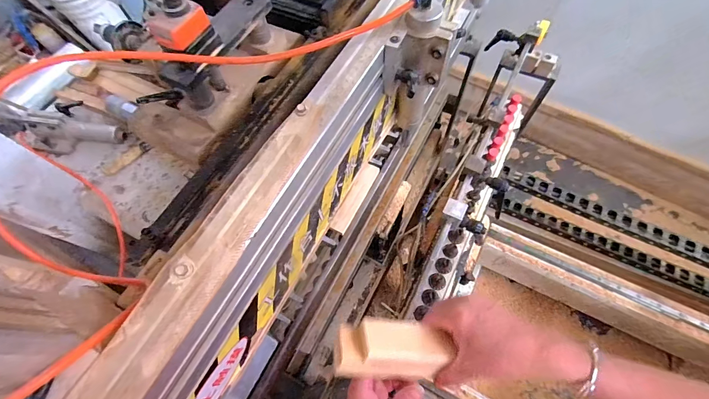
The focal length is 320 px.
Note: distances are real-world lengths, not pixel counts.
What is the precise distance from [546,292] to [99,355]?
4.458 ft

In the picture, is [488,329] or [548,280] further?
[548,280]

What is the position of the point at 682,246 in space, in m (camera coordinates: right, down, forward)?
(1.025, 0.148, 1.010)

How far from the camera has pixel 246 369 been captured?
0.429 meters

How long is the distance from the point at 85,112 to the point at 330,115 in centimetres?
74.7

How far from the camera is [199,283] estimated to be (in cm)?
23.6

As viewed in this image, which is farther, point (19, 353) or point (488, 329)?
point (488, 329)

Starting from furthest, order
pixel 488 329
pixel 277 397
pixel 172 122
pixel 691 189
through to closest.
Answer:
pixel 691 189 → pixel 172 122 → pixel 277 397 → pixel 488 329

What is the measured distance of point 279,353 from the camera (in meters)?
0.438

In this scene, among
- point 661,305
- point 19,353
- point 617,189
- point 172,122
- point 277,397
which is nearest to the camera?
point 19,353

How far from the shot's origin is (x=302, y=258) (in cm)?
39.1

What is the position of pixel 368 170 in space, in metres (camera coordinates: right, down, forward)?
(0.022, -0.047, 0.534)

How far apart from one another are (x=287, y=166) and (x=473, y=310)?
235mm

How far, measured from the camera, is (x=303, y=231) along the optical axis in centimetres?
35.5

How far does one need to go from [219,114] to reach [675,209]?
1820 millimetres

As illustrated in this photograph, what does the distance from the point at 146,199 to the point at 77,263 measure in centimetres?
39.7

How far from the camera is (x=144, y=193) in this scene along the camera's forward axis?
0.692 m

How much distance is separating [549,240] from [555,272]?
0.814 feet

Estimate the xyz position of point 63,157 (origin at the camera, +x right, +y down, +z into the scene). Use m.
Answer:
(-0.660, -0.095, 0.732)

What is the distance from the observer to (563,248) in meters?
1.284

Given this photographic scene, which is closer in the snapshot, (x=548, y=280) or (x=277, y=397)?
(x=277, y=397)

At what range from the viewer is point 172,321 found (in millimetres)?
225

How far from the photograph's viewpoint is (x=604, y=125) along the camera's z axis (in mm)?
1331
